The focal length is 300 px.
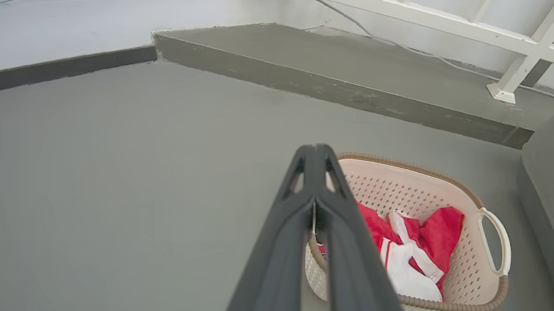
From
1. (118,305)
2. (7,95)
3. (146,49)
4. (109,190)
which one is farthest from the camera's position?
(146,49)

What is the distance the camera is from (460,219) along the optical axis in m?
0.49

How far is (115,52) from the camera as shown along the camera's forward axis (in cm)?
76.9

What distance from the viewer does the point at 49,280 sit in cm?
45.3

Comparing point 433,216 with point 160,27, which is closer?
point 433,216

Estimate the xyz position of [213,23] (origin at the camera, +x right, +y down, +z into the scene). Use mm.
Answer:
(-182, -378, 853)

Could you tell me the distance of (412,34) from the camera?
0.98m

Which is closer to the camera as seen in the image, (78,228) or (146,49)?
(78,228)

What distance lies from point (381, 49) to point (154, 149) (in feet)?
2.42

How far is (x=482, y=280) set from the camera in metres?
0.42

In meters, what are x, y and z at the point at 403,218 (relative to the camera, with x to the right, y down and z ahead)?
(0.237, 0.118, 0.555)

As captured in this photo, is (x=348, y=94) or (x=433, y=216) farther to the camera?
(x=348, y=94)

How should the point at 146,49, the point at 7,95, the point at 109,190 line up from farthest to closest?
1. the point at 146,49
2. the point at 7,95
3. the point at 109,190

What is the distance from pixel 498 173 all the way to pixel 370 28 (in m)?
0.61

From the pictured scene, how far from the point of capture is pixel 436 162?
72.1 cm

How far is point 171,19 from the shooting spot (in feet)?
2.57

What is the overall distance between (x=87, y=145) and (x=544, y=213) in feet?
2.94

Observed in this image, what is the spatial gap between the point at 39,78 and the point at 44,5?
17.4 cm

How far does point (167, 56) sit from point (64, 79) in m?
0.24

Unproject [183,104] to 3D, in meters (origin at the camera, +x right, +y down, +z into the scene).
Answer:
(-0.225, -0.124, 0.740)

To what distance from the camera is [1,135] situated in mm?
610

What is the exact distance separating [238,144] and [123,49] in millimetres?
403

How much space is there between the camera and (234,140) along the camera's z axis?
26.98 inches
